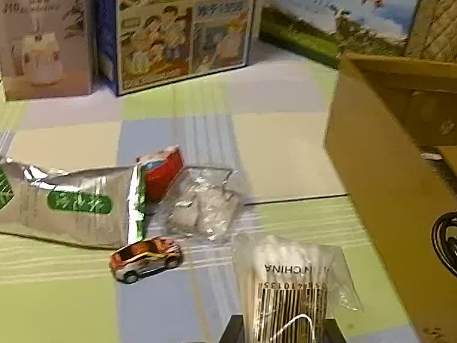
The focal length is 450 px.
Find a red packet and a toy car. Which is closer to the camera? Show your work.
Red packet: at (161, 164), depth ≈ 42.4 cm
Toy car: at (145, 257), depth ≈ 36.9 cm
Depths: 36.9 < 42.4
Closer: toy car
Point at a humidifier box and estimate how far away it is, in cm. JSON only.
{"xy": [43, 26], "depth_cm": 47.7}
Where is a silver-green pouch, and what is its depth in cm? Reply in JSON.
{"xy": [58, 202], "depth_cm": 37.4}
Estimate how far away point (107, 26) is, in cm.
51.3
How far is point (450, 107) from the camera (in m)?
0.549
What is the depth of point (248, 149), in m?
0.529
